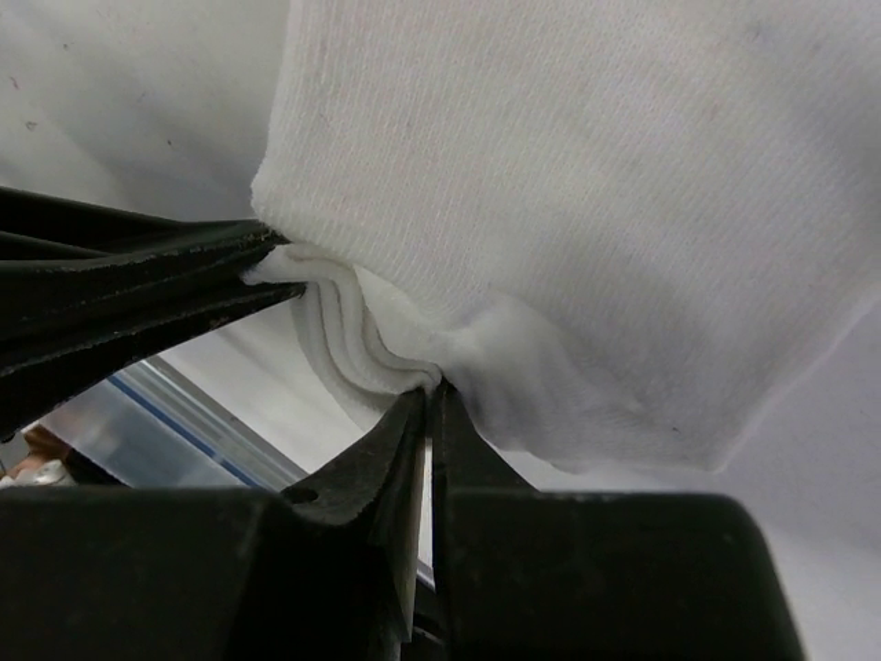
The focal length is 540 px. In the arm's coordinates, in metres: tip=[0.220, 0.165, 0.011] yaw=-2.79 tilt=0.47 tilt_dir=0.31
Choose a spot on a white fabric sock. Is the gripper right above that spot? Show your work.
White fabric sock: pixel (603, 210)
Where the gripper would land: (438, 385)
Gap right in the image ~ 0.033 m
Gap up in the image ~ 0.073 m
Image right, in the arm's axes = (cos(yaw), sin(yaw)) = (cos(-2.79), sin(-2.79)) = (-0.939, -0.344)
Image up, in the arm's axes = (-sin(yaw), cos(yaw)) = (0.344, -0.939)
Move = gap right * image right + gap up * image up = 0.033 * (-0.939, -0.344) + 0.073 * (0.344, -0.939) = (-0.006, -0.080) m
Target = tip + move = (0.220, 0.165) + (-0.006, -0.080) = (0.214, 0.085) m
Distance to move = sqrt((-0.006)**2 + (-0.080)**2) = 0.080 m
Lined up (within 0.02 m)? 0.080 >= 0.02, so no
